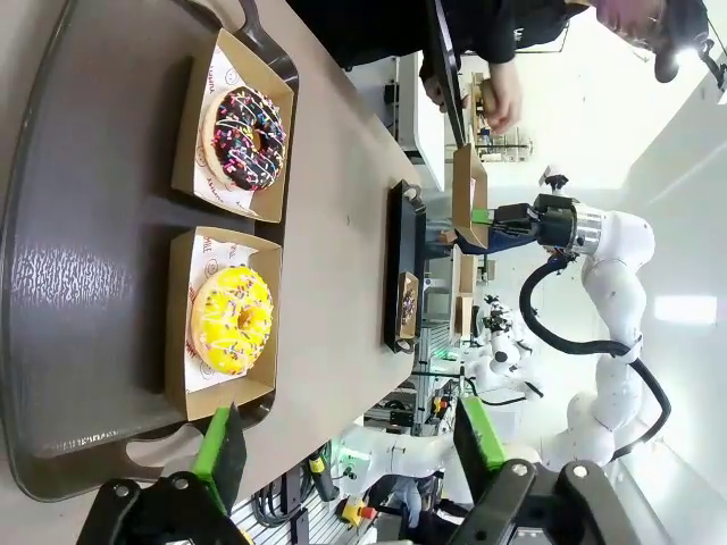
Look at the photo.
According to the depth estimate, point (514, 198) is 463 cm from the camera.
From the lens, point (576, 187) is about 424 cm away.
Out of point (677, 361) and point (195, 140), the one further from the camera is point (677, 361).
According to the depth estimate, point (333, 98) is 58 cm from the camera.
